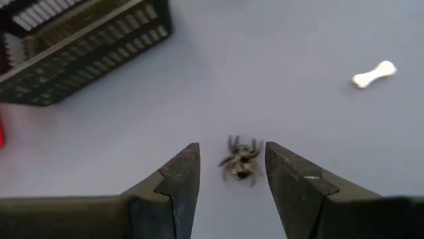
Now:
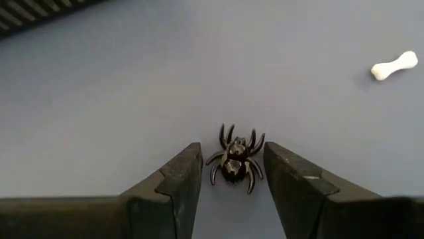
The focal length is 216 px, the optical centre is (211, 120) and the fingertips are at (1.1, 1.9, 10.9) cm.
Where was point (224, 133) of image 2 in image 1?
[231, 141]
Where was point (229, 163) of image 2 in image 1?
[236, 165]
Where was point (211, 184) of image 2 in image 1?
[222, 181]
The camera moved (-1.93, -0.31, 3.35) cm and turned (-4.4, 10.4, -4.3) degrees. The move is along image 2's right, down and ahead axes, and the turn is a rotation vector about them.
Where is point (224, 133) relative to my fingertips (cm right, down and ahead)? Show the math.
Match in image 1: (231, 141)
Lens distortion: small
With the camera's turn undone = (231, 141) rotated by (4.4, -10.4, 4.3) degrees = (191, 124)
Shift in x = 191 - 224 = -33 px
Pixels from centre = 191 - 211 = -20 px
Depth = (focal length × move right - pixels from centre × move ahead) / shift = (216 × (-1.93) - (-20) × 3.35) / (-33) = (-416.88 - (-67)) / (-33) = -349.88 / (-33) = 10.6 cm
Right of the camera = (x - centre x) × depth / focal length = (224 - 211) × 10.6 / 216 = 0.6 cm
Down from the camera = (y - centre y) × depth / focal length = (133 - 120) × 10.6 / 216 = 0.6 cm
Offset = (right, down, depth) - fingertips = (0.6, 0.6, 10.6) - (1.1, 1.9, 10.9) = (-0.5, -1.3, -0.3) cm
If I closed now, would that point be between the fingertips? maybe
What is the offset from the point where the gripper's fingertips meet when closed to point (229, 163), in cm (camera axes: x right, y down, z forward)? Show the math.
Match in image 1: (236, 165)
Lens distortion: small
With the camera's turn undone = (236, 165) rotated by (4.4, -10.4, 4.3) degrees = (194, 148)
Shift in x = 194 - 229 = -35 px
Pixels from centre = 194 - 211 = -17 px
Depth = (focal length × move right - pixels from centre × move ahead) / shift = (216 × (-1.93) - (-17) × 3.35) / (-35) = (-416.88 - (-56.95)) / (-35) = -359.93 / (-35) = 10.3 cm
Right of the camera = (x - centre x) × depth / focal length = (229 - 211) × 10.3 / 216 = 0.9 cm
Down from the camera = (y - centre y) × depth / focal length = (163 - 120) × 10.3 / 216 = 2.1 cm
Offset = (right, down, depth) - fingertips = (0.9, 2.1, 10.3) - (1.1, 1.9, 10.9) = (-0.2, 0.2, -0.6) cm
If I closed now, would that point be between the fingertips? yes
